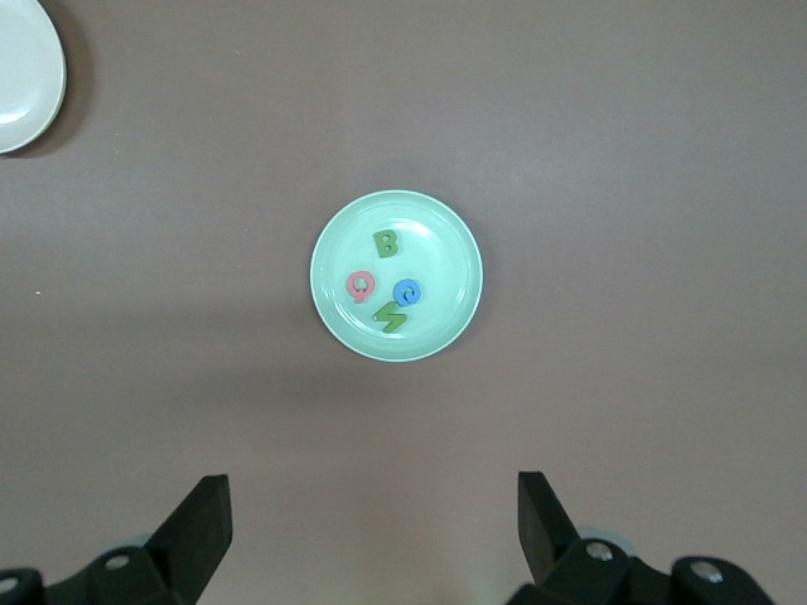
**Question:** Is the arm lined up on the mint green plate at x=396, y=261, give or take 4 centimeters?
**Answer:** No.

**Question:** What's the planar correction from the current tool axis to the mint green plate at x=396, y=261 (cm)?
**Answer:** 0.3 centimeters right, 6.2 centimeters up.

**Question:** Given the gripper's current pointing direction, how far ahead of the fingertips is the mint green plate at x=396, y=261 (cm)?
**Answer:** Approx. 42.7 centimeters.

